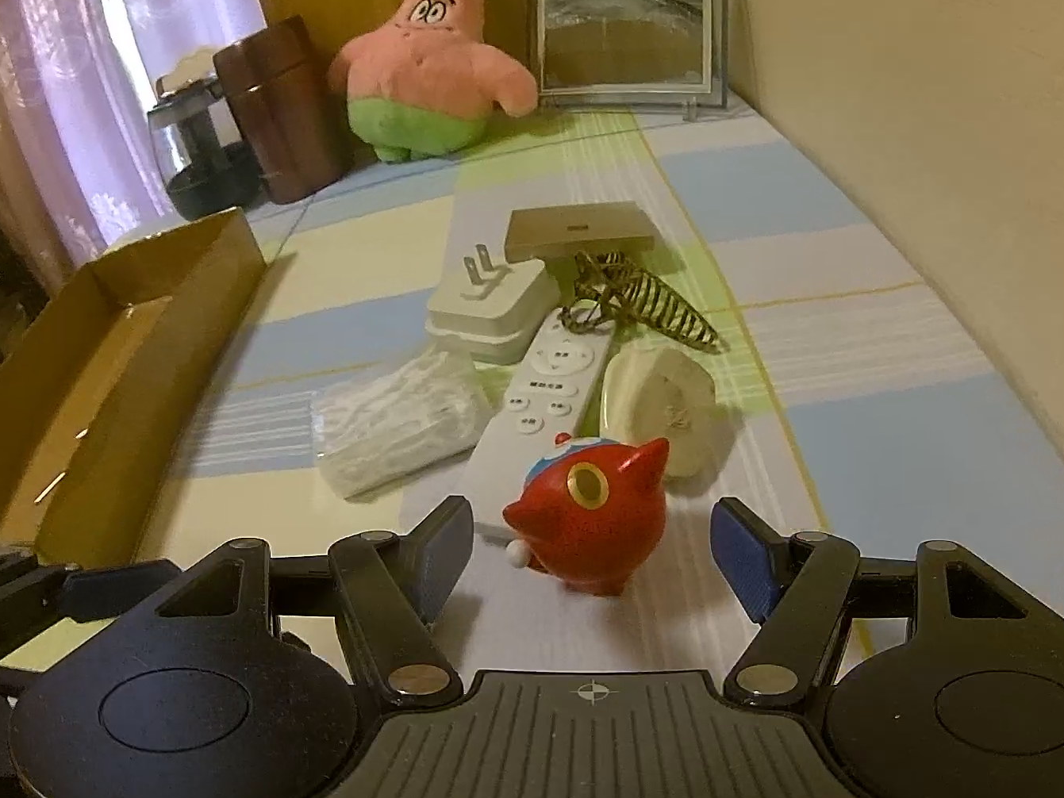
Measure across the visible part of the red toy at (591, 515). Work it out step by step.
True size ≈ 4.7 cm
Edges: (502, 511), (665, 519)
Apparent size = √((665 − 502)² + (519 − 511)²) = 163 px
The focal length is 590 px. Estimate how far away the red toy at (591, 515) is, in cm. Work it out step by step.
Depth = focal length × true size / apparent size = 590 × 4.7 / 163 = 17.0 cm
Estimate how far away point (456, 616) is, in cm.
20.4
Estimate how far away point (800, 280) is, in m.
0.322
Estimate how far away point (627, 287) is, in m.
0.313
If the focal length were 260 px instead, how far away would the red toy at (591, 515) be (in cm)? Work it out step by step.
Depth = focal length × true size / apparent size = 260 × 4.7 / 163 = 7.5 cm
